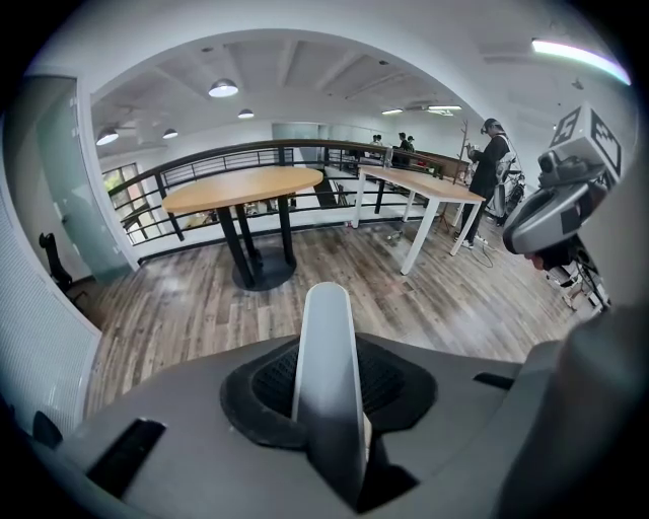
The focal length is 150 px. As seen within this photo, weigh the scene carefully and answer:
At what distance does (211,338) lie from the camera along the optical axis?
767 mm

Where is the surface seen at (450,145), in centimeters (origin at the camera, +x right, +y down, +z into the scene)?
(440.5, -400.6, 373.6)

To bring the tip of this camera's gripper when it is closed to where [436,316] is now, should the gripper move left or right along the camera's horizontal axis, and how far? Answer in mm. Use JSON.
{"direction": "right", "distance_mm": 804}

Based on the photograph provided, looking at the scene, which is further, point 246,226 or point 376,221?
point 376,221

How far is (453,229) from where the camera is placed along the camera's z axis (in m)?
2.14

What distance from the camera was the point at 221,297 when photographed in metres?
1.01

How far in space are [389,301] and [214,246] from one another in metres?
1.83

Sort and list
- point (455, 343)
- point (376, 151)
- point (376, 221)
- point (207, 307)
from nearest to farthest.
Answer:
point (455, 343)
point (207, 307)
point (376, 151)
point (376, 221)

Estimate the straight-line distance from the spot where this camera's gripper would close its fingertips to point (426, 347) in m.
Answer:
1.04

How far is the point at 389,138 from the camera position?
226.92 inches

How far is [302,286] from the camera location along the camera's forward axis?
1.14 meters

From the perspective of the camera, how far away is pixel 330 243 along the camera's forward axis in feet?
5.24

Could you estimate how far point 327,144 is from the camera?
137.5cm

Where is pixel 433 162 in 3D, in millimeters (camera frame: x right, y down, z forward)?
(1623, -1452, 1800)

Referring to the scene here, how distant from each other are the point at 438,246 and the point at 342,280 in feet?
4.63

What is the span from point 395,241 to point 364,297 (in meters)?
0.95

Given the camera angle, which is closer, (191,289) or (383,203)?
(191,289)

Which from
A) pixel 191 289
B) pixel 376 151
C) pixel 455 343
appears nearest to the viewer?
pixel 455 343

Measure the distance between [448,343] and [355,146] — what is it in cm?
200.4

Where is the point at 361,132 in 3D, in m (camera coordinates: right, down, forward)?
(1.565, -5.542, 5.480)

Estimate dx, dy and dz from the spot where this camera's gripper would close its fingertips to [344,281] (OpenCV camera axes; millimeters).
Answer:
(140, 126, 1092)

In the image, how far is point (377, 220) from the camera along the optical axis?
80.20 inches

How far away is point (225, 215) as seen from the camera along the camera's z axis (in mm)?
737

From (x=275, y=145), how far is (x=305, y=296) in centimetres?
141.9

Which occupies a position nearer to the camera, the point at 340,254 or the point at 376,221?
the point at 340,254

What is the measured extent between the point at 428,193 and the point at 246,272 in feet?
4.42

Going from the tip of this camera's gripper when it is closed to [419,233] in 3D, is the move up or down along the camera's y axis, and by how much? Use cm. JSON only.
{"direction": "up", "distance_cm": 24.1}
